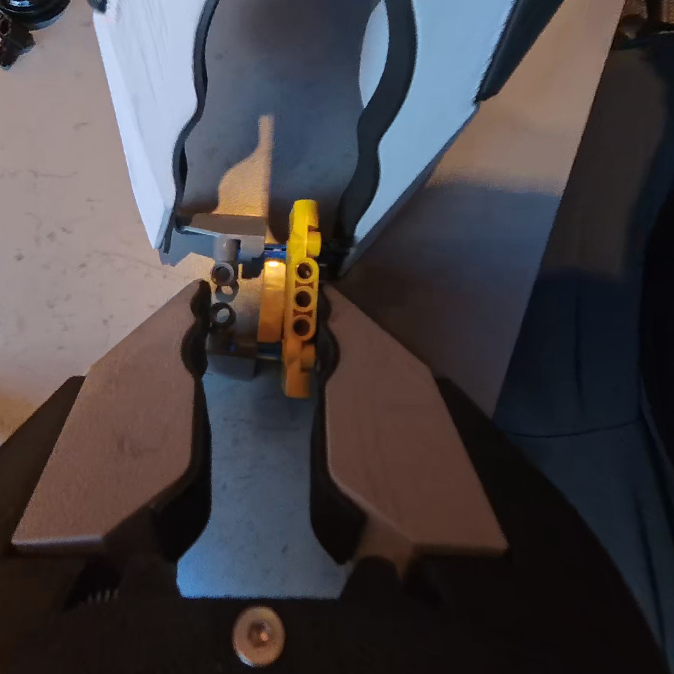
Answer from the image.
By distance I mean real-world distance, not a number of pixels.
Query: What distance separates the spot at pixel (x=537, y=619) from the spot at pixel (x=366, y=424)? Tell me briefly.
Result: Straight line: 36 mm.
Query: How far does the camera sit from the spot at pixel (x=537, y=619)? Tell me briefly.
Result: Roughly 61 mm from the viewpoint.
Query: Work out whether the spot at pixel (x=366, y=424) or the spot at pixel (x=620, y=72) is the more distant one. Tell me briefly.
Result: The spot at pixel (x=620, y=72), by depth.
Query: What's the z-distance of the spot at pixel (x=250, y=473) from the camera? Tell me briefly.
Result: 154 mm.
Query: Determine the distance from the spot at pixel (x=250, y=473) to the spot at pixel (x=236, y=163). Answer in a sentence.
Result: My estimate is 110 mm.
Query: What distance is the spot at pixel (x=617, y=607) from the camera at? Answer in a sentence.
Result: I'd say 64 mm.
